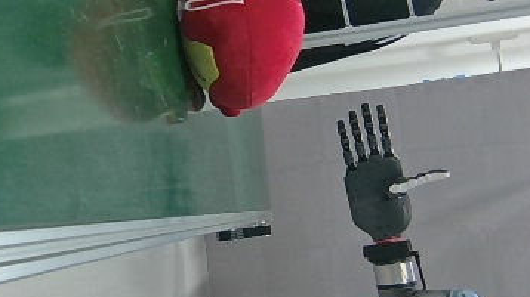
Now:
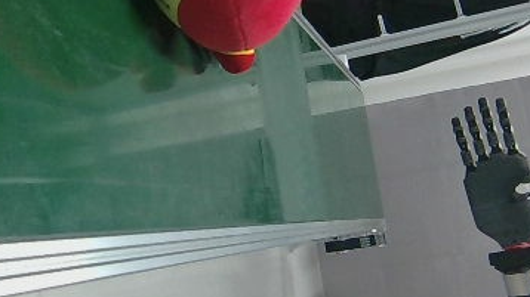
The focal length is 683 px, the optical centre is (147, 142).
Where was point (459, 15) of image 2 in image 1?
[346, 25]
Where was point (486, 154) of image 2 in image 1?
[365, 155]
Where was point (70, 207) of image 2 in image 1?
[61, 200]
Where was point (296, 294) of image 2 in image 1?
[186, 280]
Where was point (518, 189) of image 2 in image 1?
[392, 189]
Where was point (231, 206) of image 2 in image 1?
[168, 199]
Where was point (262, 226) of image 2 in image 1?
[189, 218]
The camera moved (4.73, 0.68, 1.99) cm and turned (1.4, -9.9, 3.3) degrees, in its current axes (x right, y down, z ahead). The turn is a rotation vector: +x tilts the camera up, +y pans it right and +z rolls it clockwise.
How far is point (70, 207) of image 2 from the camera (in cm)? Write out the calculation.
Match in image 1: (61, 200)
Lens distortion: small
With the camera's turn undone = (61, 200) rotated by (-1.4, 9.9, -3.3) degrees = (183, 218)
Disparity in x = 183 − 70 = 113 px
Pixels from centre = 183 − 147 = 36 px
Depth = (focal length × move right − pixels from centre × move ahead) ÷ disparity = (683 × 4.73 − 36 × 1.99) ÷ 113 = (3230.59 − 71.64) ÷ 113 = 3158.95 ÷ 113 = 28.0 cm
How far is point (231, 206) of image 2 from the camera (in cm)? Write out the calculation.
Match in image 1: (168, 199)
Lens distortion: small
With the camera's turn undone = (168, 199) rotated by (-1.4, 9.9, -3.3) degrees = (292, 212)
Disparity in x = 292 − 231 = 61 px
Pixels from centre = 292 − 147 = 145 px
Depth = (focal length × move right − pixels from centre × move ahead) ÷ disparity = (683 × 4.73 − 145 × 1.99) ÷ 61 = (3230.59 − 288.55) ÷ 61 = 2942.04 ÷ 61 = 48.2 cm
